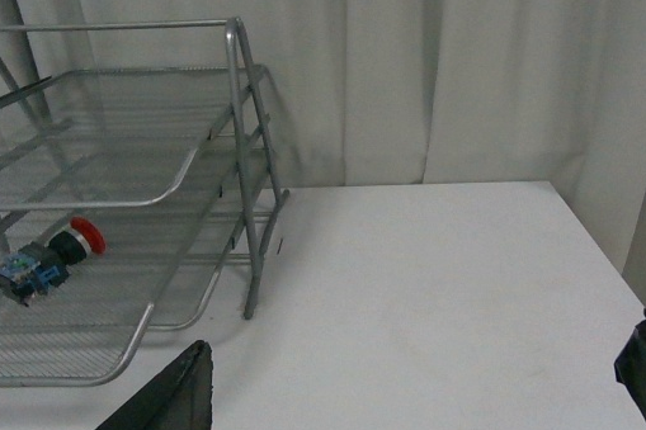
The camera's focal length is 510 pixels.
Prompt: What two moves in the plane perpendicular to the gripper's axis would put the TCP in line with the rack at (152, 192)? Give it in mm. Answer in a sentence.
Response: To center the rack at (152, 192) on the tool axis, the gripper moves 168mm to the left and 102mm down.

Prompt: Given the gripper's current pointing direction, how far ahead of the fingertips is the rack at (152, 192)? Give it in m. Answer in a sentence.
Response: Along the tool axis, the rack at (152, 192) sits beyond the tool tip by 0.278m.

